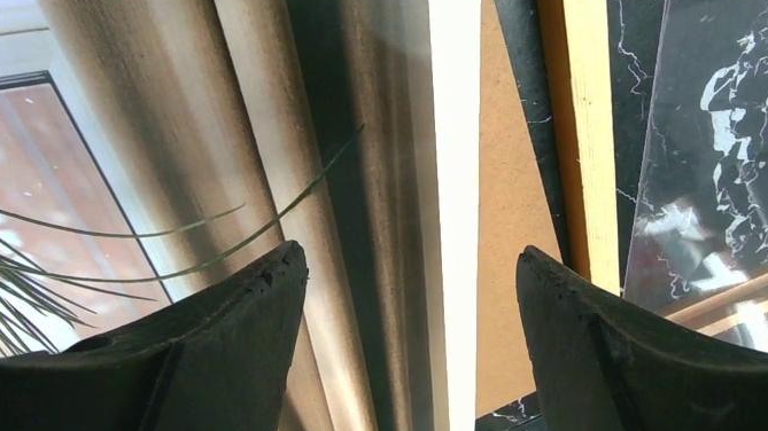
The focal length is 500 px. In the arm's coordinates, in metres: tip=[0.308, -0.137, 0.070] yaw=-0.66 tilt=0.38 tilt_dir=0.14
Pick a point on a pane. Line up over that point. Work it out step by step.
Pane: pixel (15, 157)
Spot straight below the gripper: (376, 167)
Gap right in the picture ≈ -0.112 m
Gap up in the picture ≈ 0.022 m
Picture right, in the arm's axes = (cos(yaw), sin(yaw)) = (cos(-0.66), sin(-0.66)) = (0.790, -0.613)
Picture up, in the arm's axes = (-sin(yaw), cos(yaw)) = (0.613, 0.790)
Move = gap right * picture right + gap up * picture up = -0.112 * (0.790, -0.613) + 0.022 * (0.613, 0.790) = (-0.075, 0.086) m
Target = tip + move = (0.308, -0.137) + (-0.075, 0.086) = (0.233, -0.051) m
Length of the move = sqrt((-0.075)^2 + 0.086^2) = 0.114 m
Lined up to begin with (within 0.02 m)? 0.114 >= 0.02, so no
